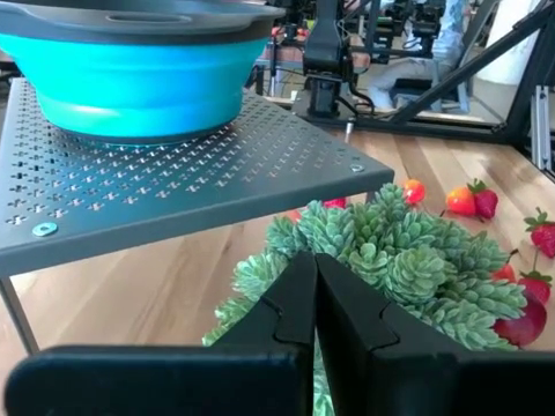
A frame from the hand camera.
What's the distance to the potted plant at 392,260 from the camera position, in cm? -> About 16.3 cm.
For my depth test, please say which of point 47,21 and point 113,279 is the farther object. -> Point 113,279.
I need to know which is nearer the camera, point 493,165 or point 485,142. -> Point 493,165.
In terms of depth, which comes first from the camera: point 435,319 or point 2,312? -> Point 435,319.
Tell me if point 184,244 is nearer to the camera than 20 cm. (Y/N) -> N.
Say how far point 2,312 is from the potted plant at 392,260. Report lengths in cm. -> About 32.8 cm.
